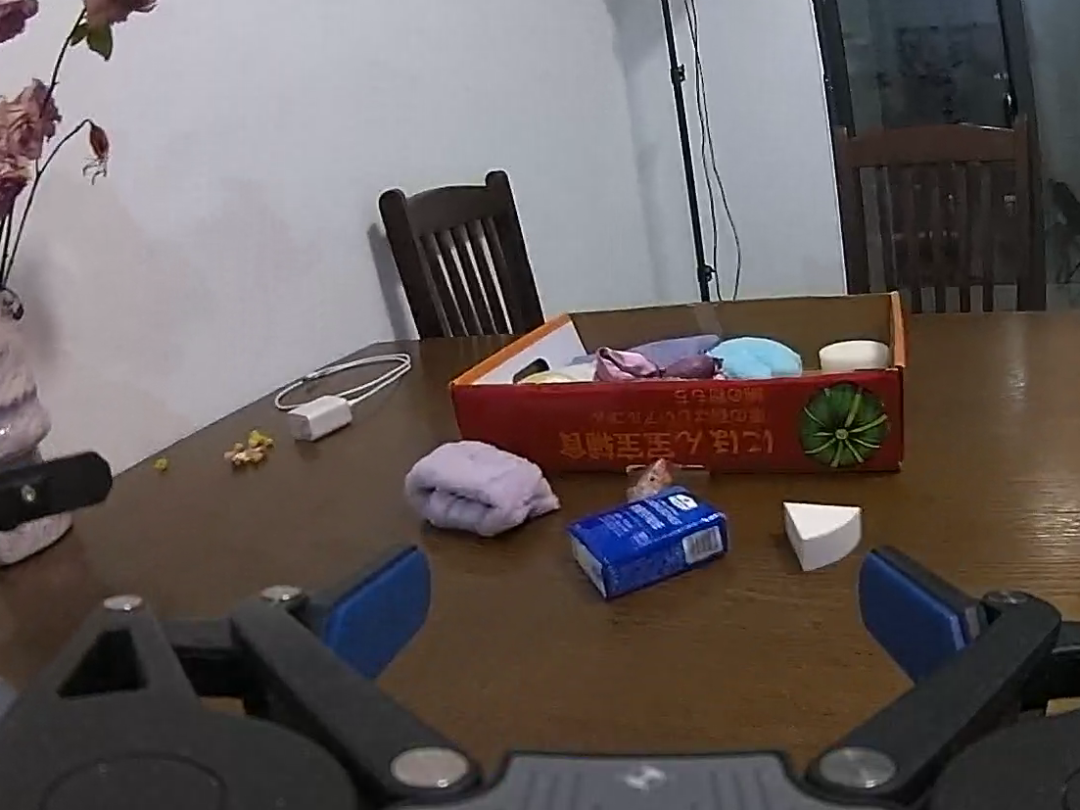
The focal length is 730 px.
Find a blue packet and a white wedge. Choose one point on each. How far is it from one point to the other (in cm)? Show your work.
Blue packet: pixel (651, 544), depth ≈ 36.6 cm
White wedge: pixel (822, 529), depth ≈ 36.2 cm
Difference across the image ≈ 8.8 cm
Depth difference = 36.6 - 36.2 = 0.4 cm
Straight-line distance = √(difference across the image² + depth difference²) = √(8.8² + 0.4²) = 8.8 cm
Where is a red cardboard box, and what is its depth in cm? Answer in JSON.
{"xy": [685, 431], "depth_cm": 47.8}
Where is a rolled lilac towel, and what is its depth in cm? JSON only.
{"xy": [482, 487], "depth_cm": 43.8}
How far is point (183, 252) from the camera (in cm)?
76.2
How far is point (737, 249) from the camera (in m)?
2.135
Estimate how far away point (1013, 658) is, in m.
0.074
